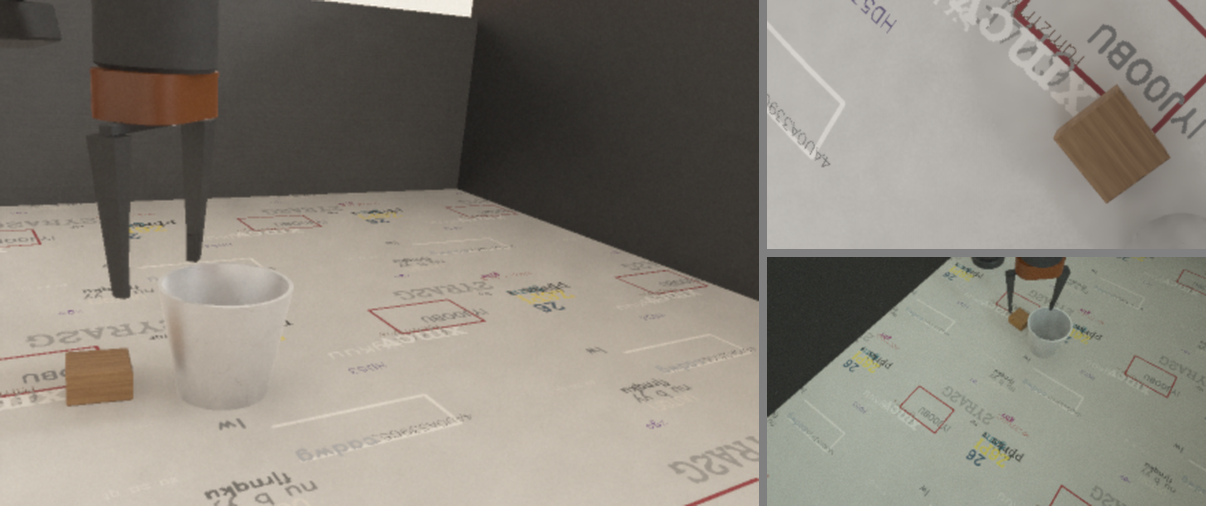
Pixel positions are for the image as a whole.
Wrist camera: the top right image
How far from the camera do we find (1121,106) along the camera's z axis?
19.0cm

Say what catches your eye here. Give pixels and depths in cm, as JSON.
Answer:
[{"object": "block", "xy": [1111, 144], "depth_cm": 19.5}]

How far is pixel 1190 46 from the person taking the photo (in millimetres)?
197

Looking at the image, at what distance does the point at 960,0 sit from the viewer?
222 millimetres

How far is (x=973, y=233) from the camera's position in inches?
9.67
